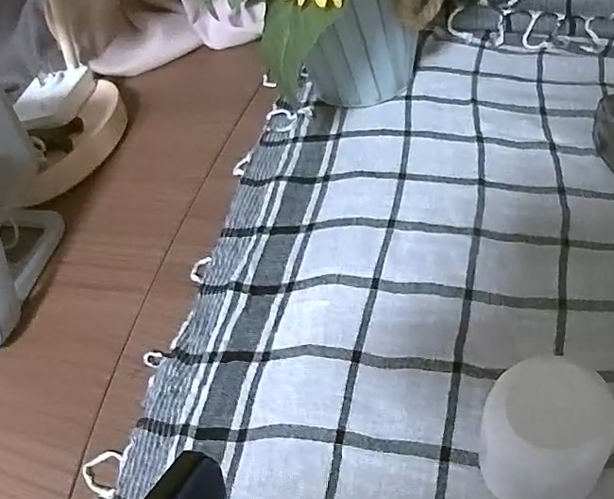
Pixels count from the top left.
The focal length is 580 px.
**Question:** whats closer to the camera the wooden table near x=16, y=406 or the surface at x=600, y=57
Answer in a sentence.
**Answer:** It looks like the wooden table near x=16, y=406 is nearer.

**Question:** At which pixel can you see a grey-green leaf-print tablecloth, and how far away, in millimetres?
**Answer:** I can't answer that: there isn't a grey-green leaf-print tablecloth in the photo.

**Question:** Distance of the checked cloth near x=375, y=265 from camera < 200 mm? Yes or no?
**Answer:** no

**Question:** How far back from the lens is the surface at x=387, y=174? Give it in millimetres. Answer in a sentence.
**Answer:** It's roughly 444 mm from the lens.

